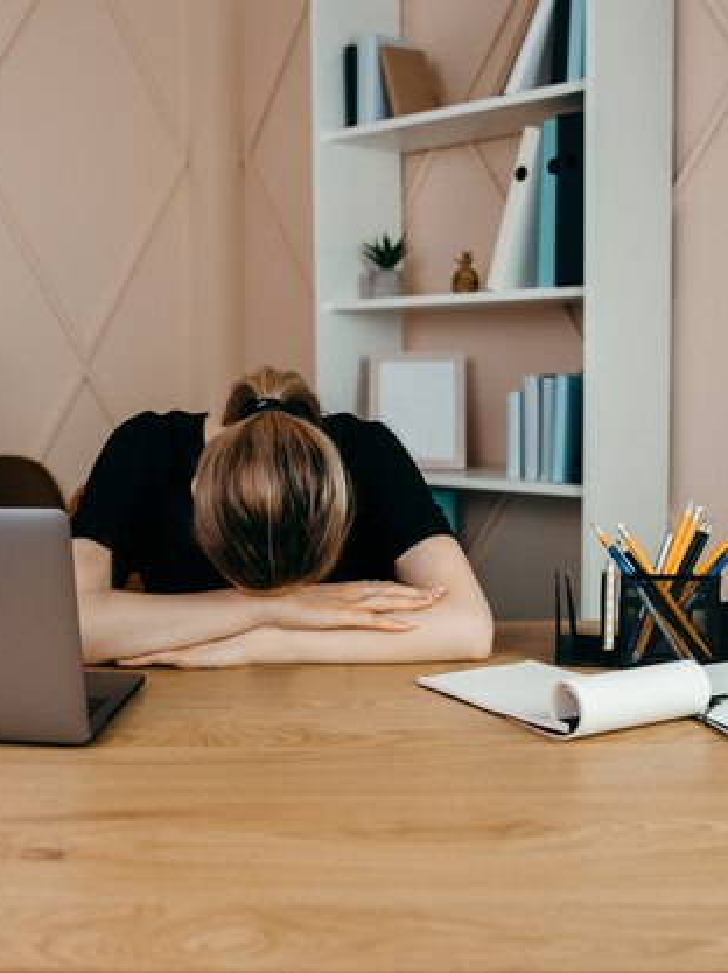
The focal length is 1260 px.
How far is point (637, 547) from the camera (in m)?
1.422
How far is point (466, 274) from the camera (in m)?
2.908
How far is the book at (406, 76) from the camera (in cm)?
299.2
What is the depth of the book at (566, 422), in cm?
260.5
